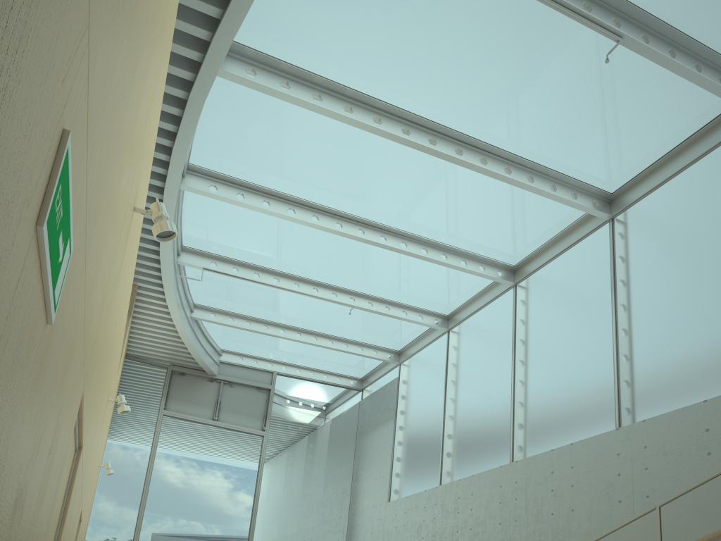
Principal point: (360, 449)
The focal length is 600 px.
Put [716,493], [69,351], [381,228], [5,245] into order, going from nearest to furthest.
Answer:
[5,245] < [69,351] < [716,493] < [381,228]

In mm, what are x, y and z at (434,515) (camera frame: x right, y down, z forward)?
(1113, 983, 8964)

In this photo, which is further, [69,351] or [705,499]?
[705,499]

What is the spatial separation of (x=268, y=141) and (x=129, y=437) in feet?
20.4

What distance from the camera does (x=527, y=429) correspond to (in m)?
7.40

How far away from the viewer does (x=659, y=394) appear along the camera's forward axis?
5680 mm

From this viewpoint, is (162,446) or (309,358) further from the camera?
(309,358)

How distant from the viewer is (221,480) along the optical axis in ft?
36.6

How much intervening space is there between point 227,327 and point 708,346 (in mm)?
7717

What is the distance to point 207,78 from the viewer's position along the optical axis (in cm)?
473

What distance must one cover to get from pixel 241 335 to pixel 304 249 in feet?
10.8

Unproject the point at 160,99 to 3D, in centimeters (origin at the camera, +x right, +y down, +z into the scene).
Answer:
(-108, -189, 322)

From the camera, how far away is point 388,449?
10.9 meters

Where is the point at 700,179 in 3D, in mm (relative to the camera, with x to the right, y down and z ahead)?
(3260, -2587, 5740)

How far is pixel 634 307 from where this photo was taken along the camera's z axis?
619 centimetres

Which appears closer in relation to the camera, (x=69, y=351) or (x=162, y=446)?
(x=69, y=351)

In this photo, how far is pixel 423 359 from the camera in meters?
10.4

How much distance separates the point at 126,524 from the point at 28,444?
9895 mm

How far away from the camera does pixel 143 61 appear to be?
1.73 metres

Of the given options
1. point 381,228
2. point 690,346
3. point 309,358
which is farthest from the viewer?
point 309,358

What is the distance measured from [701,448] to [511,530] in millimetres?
2581

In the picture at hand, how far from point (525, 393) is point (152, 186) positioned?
4.91 m

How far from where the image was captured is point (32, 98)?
1.95 feet
